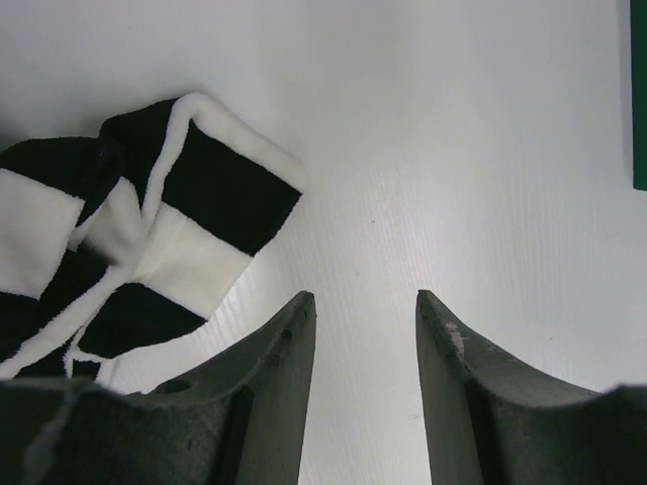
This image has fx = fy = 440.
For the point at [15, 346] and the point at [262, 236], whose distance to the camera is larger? The point at [262, 236].
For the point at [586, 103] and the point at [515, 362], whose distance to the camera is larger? The point at [586, 103].
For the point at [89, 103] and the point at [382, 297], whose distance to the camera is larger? The point at [382, 297].
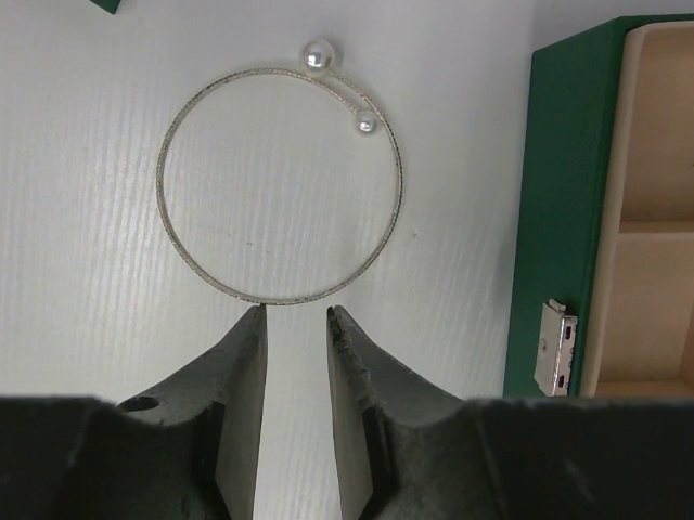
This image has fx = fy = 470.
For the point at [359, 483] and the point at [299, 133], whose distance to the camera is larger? The point at [299, 133].
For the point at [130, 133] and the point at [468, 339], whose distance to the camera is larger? The point at [468, 339].
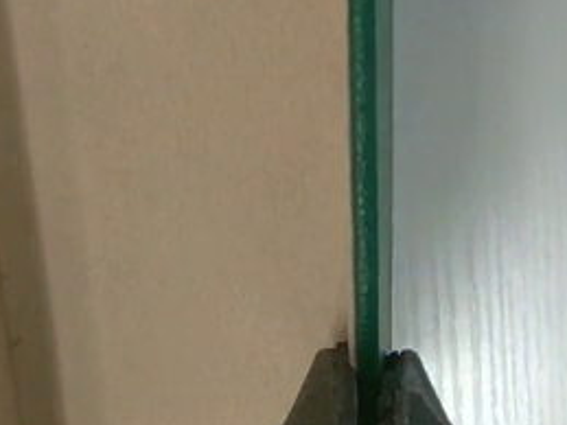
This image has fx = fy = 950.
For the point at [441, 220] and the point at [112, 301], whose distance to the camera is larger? The point at [441, 220].
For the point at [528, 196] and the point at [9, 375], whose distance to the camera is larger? The point at [528, 196].
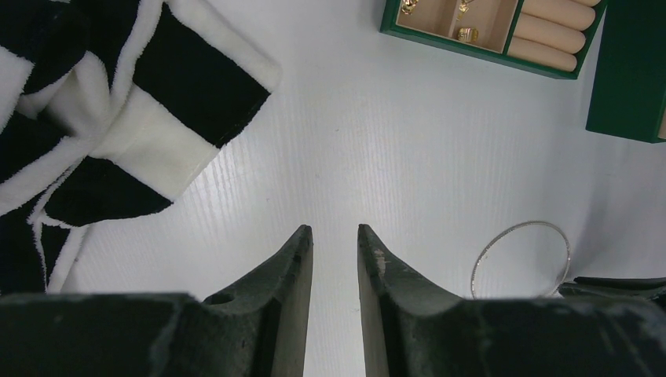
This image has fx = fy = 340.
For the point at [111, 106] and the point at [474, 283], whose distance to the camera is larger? The point at [474, 283].
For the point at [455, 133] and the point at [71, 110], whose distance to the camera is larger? The point at [455, 133].
